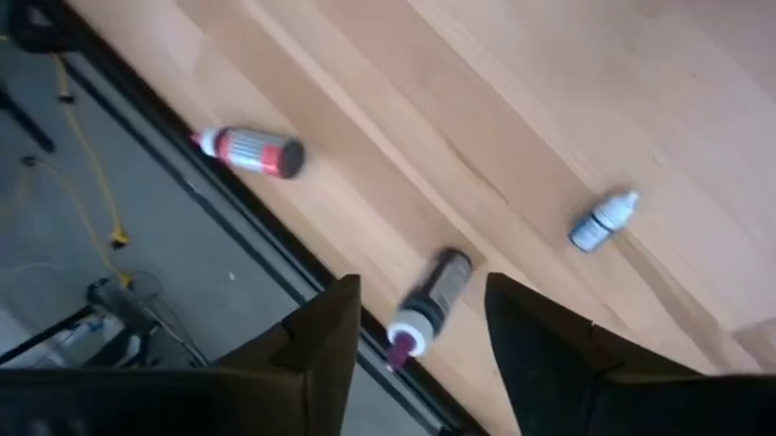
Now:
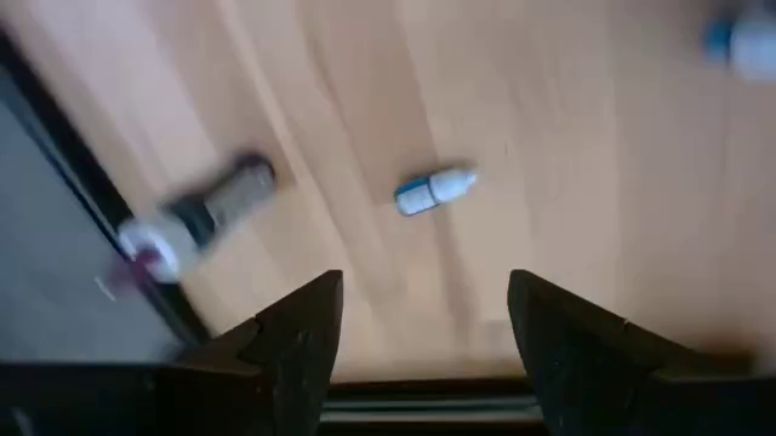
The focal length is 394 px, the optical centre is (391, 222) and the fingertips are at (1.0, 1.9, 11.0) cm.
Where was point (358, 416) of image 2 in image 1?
out of view
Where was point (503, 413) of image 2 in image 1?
out of view
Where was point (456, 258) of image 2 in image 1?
[658, 273]
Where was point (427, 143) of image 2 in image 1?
[578, 186]
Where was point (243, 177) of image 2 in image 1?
[446, 269]
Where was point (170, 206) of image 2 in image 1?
[405, 305]
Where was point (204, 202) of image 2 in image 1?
[427, 294]
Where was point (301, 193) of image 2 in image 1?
[493, 266]
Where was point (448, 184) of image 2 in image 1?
[613, 210]
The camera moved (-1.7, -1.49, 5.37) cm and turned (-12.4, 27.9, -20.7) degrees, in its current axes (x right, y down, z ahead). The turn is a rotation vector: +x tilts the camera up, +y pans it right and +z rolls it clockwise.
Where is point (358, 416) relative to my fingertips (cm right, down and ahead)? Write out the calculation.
Match in image 1: out of view, so can't triangulate
Estimated depth ~ 33.3 cm
Right of the camera = (x - centre x) * depth / focal length = (358 - 391) * 33.3 / 394 = -2.8 cm
Down from the camera = (y - centre y) * depth / focal length = (416 - 222) * 33.3 / 394 = 16.4 cm
From the fingertips = (right, down, depth) - fingertips = (-2.8, 16.4, 33.3) - (1.0, 1.9, 11.0) = (-3.8, 14.5, 22.3) cm
If I closed now, would that point be between the fingertips? no
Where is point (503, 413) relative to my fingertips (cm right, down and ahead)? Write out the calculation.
Match in image 1: out of view, so can't triangulate
Estimated depth ~ 29.9 cm
Right of the camera ~ 8.6 cm
Down from the camera ~ 14.7 cm
From the fingertips = (right, down, depth) - fingertips = (8.6, 14.7, 29.9) - (1.0, 1.9, 11.0) = (7.6, 12.8, 18.9) cm
If I closed now, would that point be between the fingertips? no
